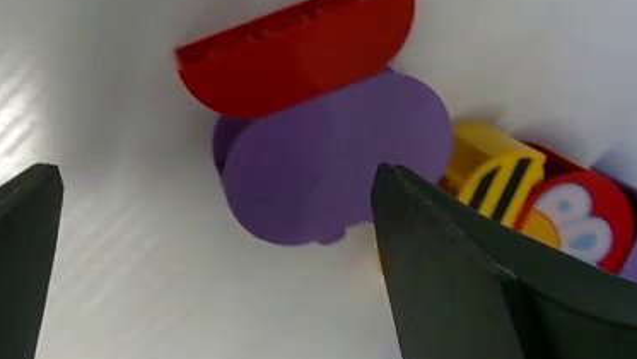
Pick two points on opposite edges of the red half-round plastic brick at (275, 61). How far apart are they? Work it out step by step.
Actual size ≈ 6.1 cm
Opposite edges: (191, 93), (414, 11)
Size in the image = √((414 - 191)² + (93 - 11)²) = 238 px
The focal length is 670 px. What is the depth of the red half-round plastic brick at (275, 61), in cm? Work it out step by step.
Distance = focal length · actual size / size in the image = 670 · 6.1 / 238 = 17.2 cm
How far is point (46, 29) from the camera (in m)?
0.190
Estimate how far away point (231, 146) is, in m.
0.177
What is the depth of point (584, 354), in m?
0.065
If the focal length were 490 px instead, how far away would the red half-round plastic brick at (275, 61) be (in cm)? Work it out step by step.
Distance = focal length · actual size / size in the image = 490 · 6.1 / 238 = 12.6 cm
